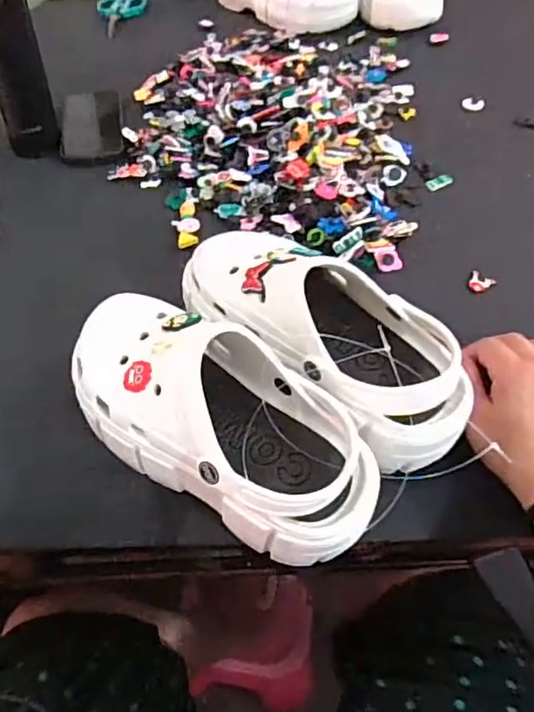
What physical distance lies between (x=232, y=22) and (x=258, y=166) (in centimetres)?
42.2

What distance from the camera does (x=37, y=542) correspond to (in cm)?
52.3

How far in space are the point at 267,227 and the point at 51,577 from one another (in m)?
0.41

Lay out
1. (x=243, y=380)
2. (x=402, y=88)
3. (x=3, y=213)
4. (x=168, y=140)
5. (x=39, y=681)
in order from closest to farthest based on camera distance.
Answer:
(x=243, y=380) < (x=39, y=681) < (x=3, y=213) < (x=168, y=140) < (x=402, y=88)

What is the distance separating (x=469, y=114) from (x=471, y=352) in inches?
17.38

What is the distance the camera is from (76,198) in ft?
2.13

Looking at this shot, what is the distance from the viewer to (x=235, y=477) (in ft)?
1.16

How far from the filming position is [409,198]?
0.65m

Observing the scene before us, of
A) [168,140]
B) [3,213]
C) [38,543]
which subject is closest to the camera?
[38,543]

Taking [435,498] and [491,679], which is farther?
[491,679]

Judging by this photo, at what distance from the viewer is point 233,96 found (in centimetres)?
73.6

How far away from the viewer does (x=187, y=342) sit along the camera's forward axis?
39.2cm

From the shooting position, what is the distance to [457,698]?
0.50 metres

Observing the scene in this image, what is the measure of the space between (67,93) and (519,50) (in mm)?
626

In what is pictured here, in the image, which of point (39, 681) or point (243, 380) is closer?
point (243, 380)

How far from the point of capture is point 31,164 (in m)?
0.67

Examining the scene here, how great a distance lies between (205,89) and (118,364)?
0.49m

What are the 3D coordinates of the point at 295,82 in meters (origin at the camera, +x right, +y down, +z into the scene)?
(0.033, -0.347, 0.746)

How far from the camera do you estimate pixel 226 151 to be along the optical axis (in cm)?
68.6

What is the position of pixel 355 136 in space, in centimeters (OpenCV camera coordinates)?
(10.4, -26.5, 71.8)

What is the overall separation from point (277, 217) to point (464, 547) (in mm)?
358

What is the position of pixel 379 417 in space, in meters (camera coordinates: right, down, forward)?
(0.074, 0.041, 0.402)

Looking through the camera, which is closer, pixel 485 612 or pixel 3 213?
pixel 485 612
